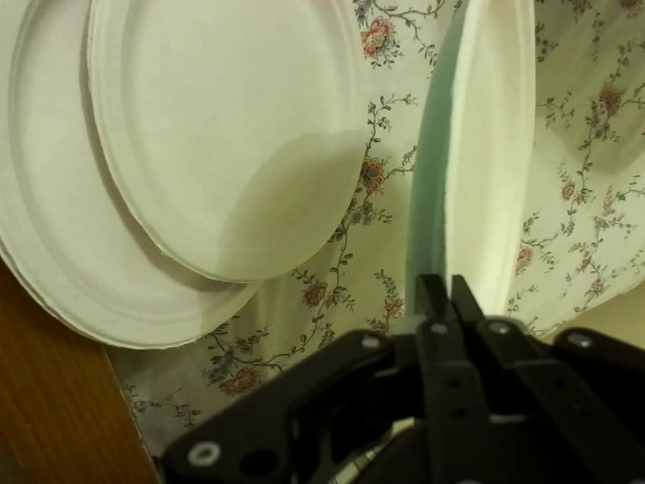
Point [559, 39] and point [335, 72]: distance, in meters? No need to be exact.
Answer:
0.27 meters
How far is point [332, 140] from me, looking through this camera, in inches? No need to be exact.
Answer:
17 inches
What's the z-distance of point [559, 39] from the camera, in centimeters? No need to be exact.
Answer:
51 centimeters
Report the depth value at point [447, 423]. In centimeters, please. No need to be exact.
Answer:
8 centimeters
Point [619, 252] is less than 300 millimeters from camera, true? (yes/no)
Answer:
no
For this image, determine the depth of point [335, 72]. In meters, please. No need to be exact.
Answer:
0.42 meters
